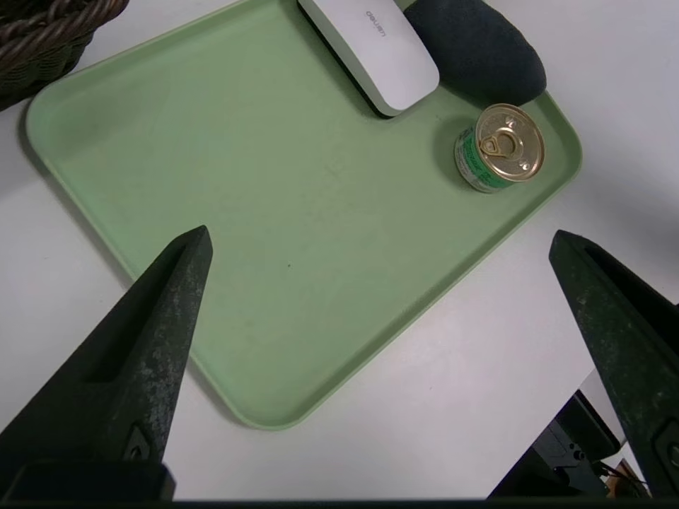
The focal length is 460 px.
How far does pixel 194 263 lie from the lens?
4.21 inches

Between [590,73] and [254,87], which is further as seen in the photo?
[590,73]

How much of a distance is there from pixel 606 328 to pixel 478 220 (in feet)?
0.96

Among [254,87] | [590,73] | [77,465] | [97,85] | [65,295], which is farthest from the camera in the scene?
[590,73]

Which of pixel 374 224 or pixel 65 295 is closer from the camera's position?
pixel 65 295

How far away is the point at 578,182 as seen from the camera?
0.42m

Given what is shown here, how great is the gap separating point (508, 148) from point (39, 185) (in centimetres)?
33.4

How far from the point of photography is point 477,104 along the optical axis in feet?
1.32

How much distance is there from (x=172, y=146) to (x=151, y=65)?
0.06 meters

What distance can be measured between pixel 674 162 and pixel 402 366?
376 mm

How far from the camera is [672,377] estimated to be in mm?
76

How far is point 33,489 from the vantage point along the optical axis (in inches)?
2.29

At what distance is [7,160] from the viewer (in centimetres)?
28.4

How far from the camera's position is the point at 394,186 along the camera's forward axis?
14.19 inches

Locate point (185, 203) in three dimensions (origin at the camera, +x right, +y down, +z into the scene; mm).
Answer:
(-104, -35, 310)

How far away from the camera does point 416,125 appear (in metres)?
0.38

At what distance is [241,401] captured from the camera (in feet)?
0.97

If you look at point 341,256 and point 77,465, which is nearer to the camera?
point 77,465

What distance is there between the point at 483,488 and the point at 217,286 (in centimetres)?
24.7

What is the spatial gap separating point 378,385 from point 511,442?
4.79 inches

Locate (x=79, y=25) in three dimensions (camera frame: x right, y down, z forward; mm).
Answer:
(-123, -109, 216)

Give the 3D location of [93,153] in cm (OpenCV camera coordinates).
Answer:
(-16.1, -6.6, 29.8)

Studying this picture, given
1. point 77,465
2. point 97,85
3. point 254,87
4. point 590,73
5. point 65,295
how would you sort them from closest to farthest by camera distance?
point 77,465 < point 65,295 < point 97,85 < point 254,87 < point 590,73
